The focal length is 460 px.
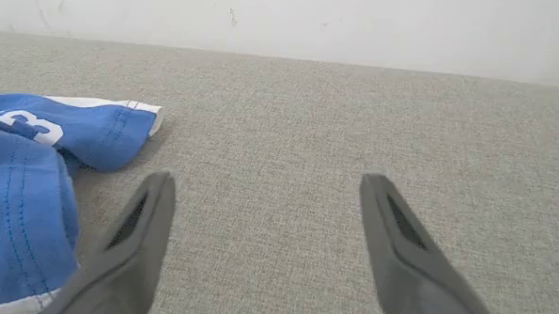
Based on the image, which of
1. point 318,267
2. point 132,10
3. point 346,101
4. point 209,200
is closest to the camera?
point 318,267

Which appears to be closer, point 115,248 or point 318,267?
point 115,248

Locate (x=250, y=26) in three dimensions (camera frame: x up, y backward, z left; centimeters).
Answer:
(15.2, -53.7, 3.4)

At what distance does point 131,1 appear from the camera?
21.93 inches

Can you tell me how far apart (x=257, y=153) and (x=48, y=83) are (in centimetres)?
19.5

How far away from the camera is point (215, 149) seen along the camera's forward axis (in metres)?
0.282

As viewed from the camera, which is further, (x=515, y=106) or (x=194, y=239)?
(x=515, y=106)

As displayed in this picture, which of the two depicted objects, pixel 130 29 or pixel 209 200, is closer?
pixel 209 200

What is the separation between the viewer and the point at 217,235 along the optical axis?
222 millimetres

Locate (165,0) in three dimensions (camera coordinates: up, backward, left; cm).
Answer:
(18.5, -54.4, 13.4)

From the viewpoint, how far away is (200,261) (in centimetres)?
20.9

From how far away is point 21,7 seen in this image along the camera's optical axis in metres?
0.602

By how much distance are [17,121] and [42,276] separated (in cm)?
9.1

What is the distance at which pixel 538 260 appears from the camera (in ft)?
0.695

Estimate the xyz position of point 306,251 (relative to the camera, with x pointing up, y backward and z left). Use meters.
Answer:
(-0.044, -0.214, -0.013)

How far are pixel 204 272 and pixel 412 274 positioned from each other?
0.139 meters

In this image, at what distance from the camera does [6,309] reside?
0.181 metres

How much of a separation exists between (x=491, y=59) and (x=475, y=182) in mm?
281

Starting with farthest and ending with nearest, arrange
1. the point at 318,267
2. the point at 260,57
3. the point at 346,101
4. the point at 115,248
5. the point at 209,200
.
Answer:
the point at 260,57, the point at 346,101, the point at 209,200, the point at 318,267, the point at 115,248

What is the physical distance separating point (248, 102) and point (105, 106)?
102mm

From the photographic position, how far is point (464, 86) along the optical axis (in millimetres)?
379

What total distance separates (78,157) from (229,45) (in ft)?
1.118

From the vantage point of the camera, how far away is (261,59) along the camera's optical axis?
0.433 metres
